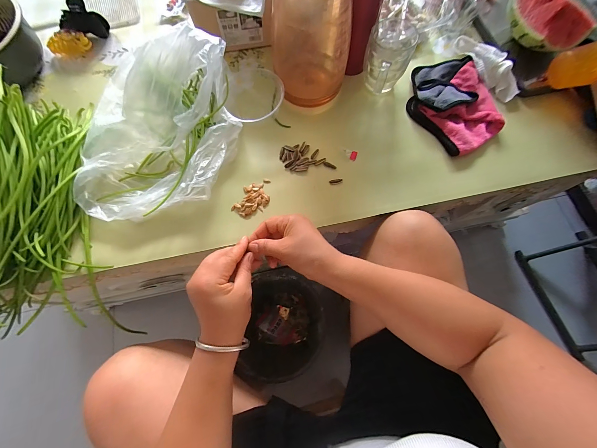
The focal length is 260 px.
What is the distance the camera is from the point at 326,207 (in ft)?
1.35

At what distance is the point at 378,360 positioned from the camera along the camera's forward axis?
0.47 meters

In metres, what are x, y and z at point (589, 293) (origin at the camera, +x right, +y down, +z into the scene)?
(1.028, 0.245, 0.910)

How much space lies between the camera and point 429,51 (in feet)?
1.74

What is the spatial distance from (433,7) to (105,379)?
0.87 m

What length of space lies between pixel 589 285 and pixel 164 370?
1.33 meters

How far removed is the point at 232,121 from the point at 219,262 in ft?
0.82

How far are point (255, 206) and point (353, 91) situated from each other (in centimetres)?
29.9

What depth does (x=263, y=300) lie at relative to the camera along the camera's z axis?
701 mm

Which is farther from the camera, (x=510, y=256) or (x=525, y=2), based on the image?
(x=510, y=256)

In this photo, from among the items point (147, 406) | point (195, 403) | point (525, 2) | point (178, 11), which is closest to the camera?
point (195, 403)

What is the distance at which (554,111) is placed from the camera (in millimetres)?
502

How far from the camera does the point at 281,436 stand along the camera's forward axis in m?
0.39

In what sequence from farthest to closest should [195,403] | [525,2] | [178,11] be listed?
1. [178,11]
2. [525,2]
3. [195,403]

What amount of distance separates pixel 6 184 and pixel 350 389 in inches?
24.27

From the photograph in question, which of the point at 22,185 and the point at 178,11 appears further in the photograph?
the point at 178,11

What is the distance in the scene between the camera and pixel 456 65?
0.48 meters

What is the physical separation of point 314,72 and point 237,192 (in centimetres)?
24.9

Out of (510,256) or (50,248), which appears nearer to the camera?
(50,248)

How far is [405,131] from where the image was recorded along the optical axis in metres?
0.46

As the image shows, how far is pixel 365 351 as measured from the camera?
475 mm

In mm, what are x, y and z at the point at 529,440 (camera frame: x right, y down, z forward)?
(191, 179, 213)

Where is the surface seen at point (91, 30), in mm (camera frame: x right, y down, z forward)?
(-432, -404, 537)
